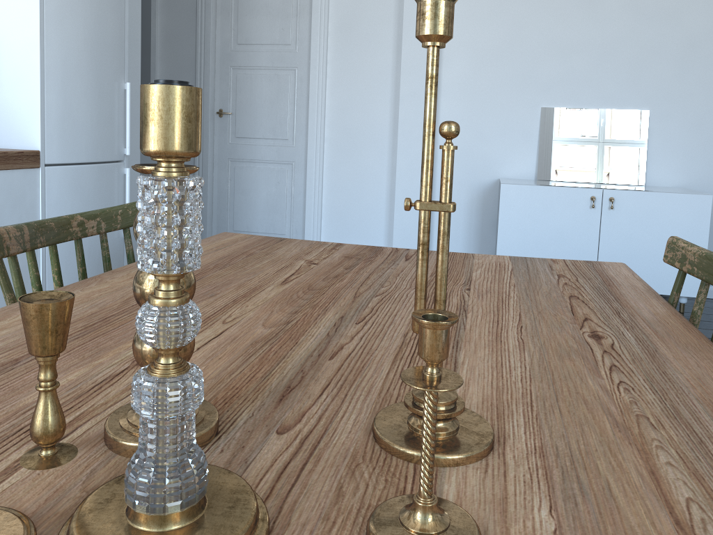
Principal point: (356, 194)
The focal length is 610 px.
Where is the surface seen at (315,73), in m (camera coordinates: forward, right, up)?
(4.54, -0.31, 0.90)

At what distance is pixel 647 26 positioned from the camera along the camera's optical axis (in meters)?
4.07

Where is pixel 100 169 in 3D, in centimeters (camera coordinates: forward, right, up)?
(290, -121, 12)

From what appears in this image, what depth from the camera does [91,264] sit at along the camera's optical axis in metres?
2.87

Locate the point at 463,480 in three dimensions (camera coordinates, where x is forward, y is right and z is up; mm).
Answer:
(503, 88, -235)

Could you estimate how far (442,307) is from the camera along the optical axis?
561mm

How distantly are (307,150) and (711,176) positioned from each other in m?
2.79

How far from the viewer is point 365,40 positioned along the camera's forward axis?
14.7 feet

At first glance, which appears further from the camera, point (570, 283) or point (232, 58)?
point (232, 58)

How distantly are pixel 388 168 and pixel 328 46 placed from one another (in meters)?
1.00

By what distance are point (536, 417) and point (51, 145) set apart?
250cm

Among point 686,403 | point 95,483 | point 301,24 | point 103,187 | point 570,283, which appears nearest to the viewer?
point 95,483

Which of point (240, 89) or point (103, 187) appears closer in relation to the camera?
point (103, 187)

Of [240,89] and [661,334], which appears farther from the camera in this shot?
[240,89]

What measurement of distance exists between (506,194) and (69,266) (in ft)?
8.12

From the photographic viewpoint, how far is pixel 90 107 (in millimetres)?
2799

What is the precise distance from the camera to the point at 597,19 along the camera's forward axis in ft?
13.6

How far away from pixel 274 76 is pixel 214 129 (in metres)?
0.64

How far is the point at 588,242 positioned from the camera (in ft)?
12.2

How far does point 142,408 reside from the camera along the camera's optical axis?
0.39m

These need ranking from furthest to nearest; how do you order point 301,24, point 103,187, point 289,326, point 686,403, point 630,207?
point 301,24 > point 630,207 > point 103,187 > point 289,326 > point 686,403

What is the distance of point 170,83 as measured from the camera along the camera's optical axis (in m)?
0.38

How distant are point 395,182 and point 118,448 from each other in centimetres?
383
